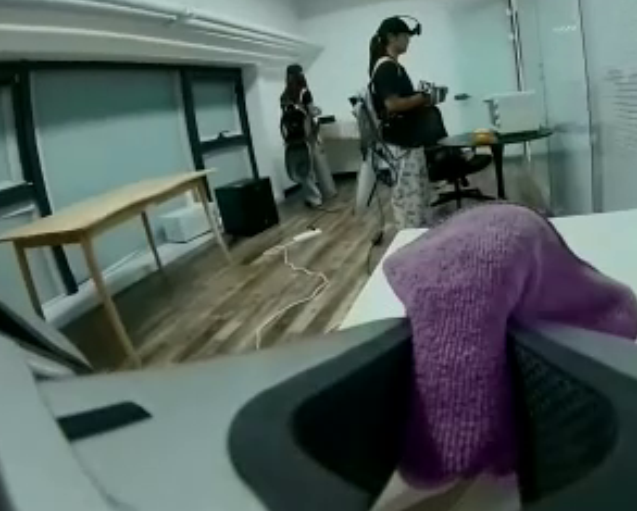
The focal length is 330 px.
pixel (209,192) depth = 387 cm
pixel (446,201) depth beyond the purple cloth at (490,298) = 257 cm
pixel (414,61) depth (from camera) = 367 cm
distant one of pixel (277,175), pixel (592,125) = pixel (277,175)
measured distance pixel (209,192) to the purple cloth at (490,298) = 405 cm
est. distance pixel (229,242) to pixel (446,201) = 209 cm
